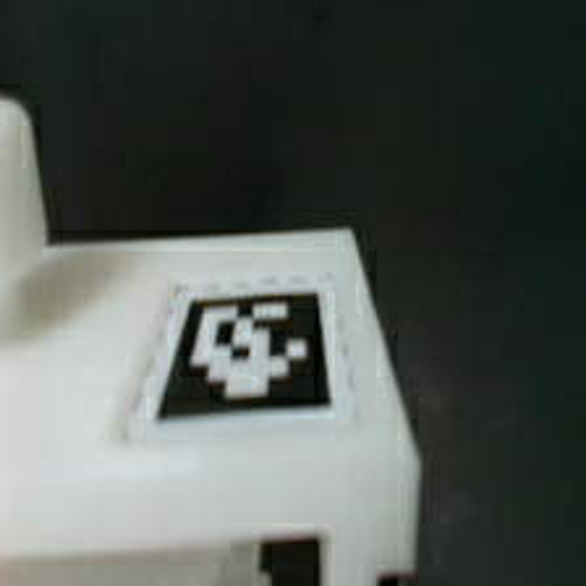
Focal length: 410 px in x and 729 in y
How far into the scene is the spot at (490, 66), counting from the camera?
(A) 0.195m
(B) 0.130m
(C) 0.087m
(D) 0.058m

B

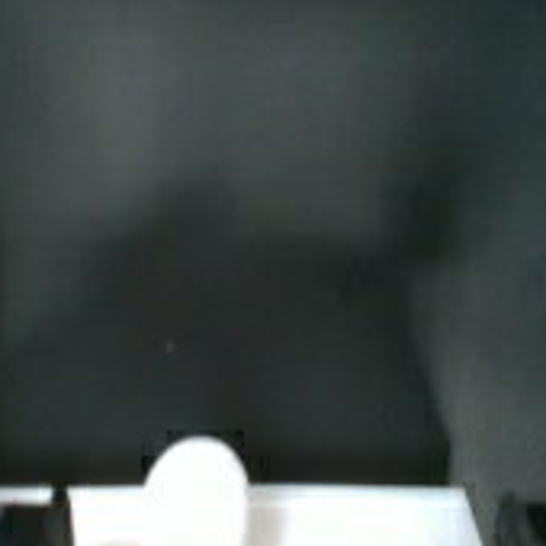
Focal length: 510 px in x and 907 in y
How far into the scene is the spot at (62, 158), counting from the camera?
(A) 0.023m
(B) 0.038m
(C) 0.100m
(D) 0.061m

C

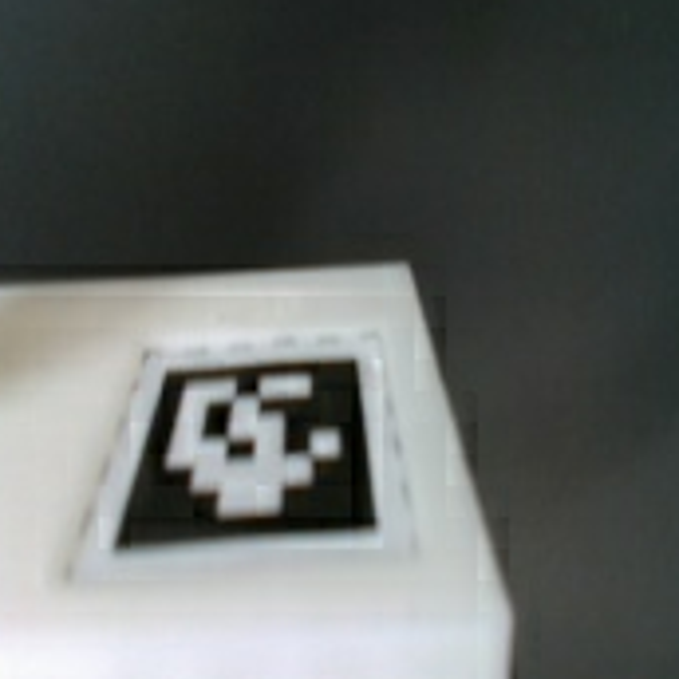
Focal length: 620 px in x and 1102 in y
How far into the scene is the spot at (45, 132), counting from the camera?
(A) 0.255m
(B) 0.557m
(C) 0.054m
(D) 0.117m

D

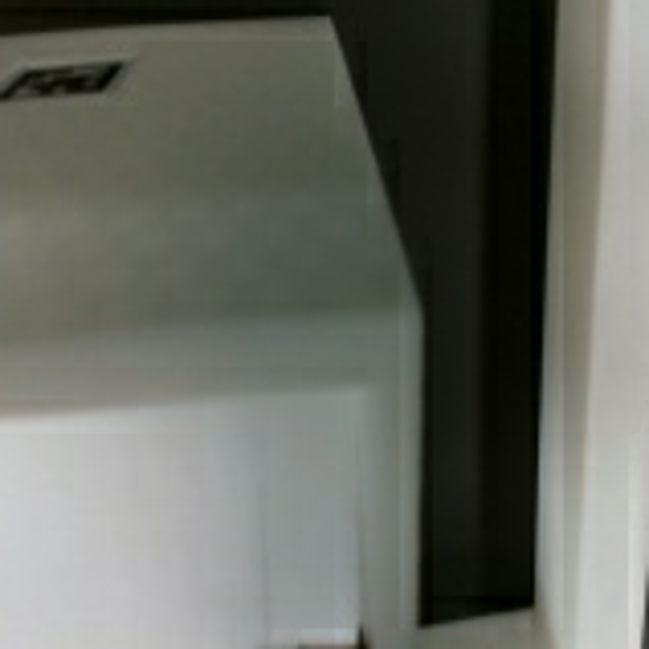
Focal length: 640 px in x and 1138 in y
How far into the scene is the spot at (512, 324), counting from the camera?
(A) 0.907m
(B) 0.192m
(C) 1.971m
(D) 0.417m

B

